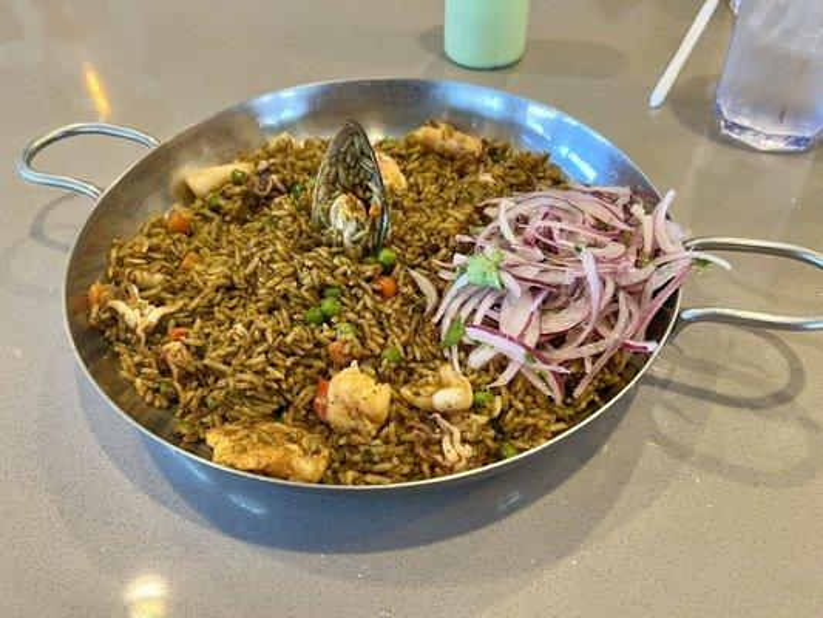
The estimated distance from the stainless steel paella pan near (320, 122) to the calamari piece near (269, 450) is 0.220 m.
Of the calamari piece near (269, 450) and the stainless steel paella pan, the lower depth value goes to the calamari piece.
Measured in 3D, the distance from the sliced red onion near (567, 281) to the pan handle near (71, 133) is 0.227 m.
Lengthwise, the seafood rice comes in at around 0.211 m.
